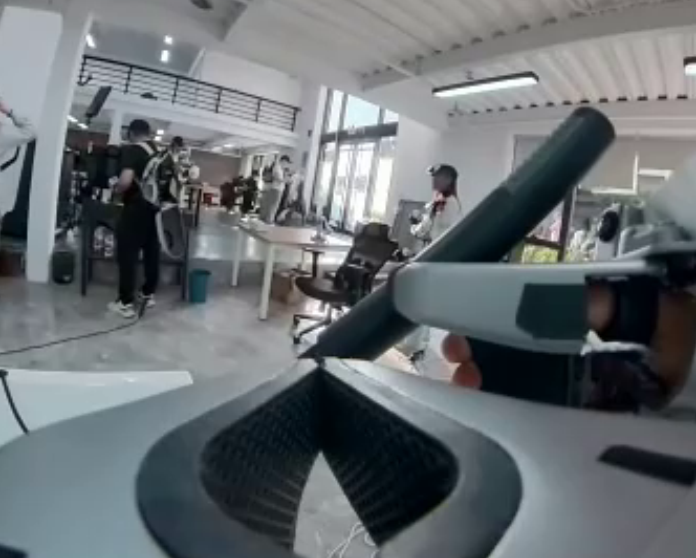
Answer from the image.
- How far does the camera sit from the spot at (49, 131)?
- Roughly 1837 mm from the viewpoint.
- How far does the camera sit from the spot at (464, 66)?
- Roughly 2449 mm from the viewpoint.
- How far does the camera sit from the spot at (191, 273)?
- Roughly 2718 mm from the viewpoint.
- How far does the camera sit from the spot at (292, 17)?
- Roughly 2222 mm from the viewpoint.
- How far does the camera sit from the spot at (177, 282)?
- Roughly 3090 mm from the viewpoint.
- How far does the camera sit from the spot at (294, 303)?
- Roughly 3290 mm from the viewpoint.
